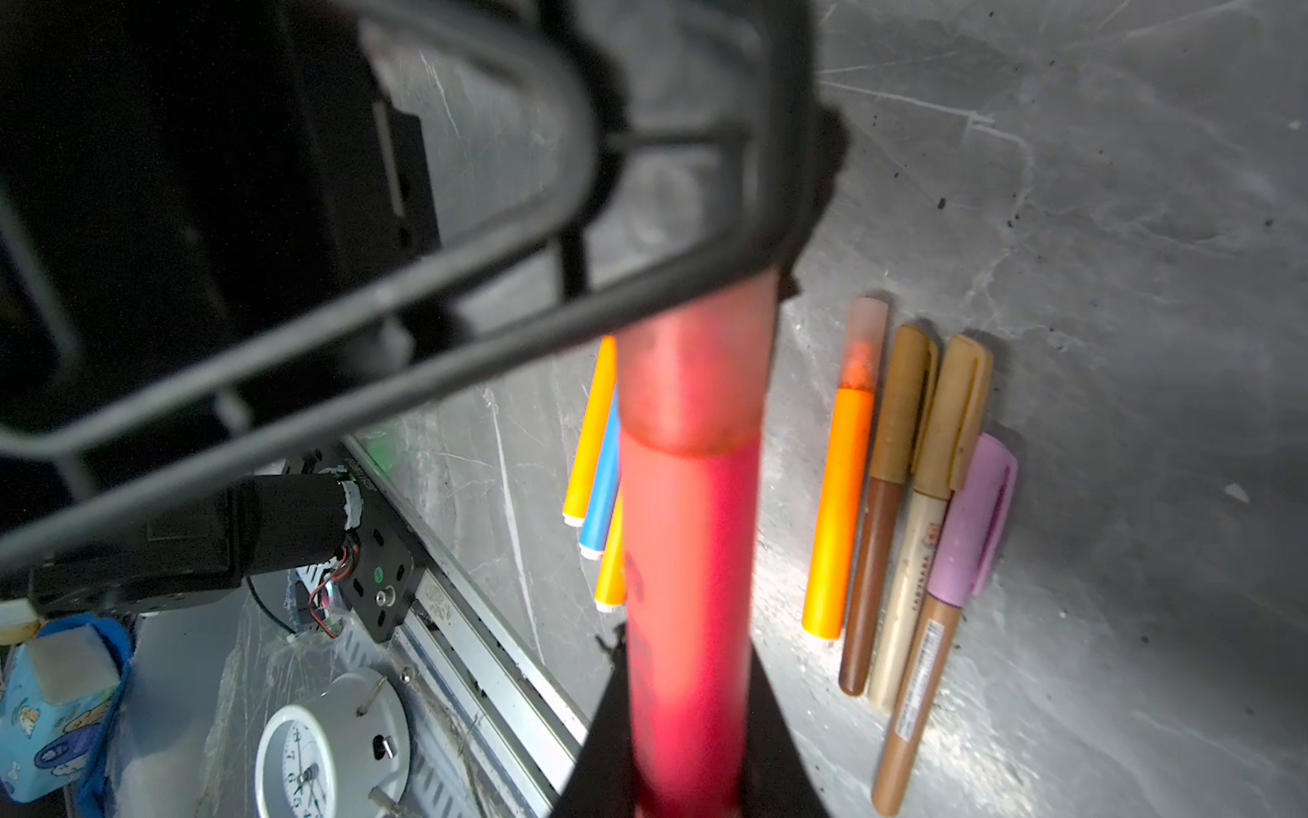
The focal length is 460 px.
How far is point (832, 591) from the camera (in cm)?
18.2
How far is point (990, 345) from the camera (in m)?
0.174
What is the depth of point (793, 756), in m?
0.060
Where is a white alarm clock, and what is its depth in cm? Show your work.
Position in the image: (333, 745)
Edges: (259, 743), (409, 743)
Apparent size = 409 - 259 = 150 px
Real size ≈ 9.0 cm
Depth = focal length · real size / apparent size = 460 · 9.0 / 150 = 27.6 cm
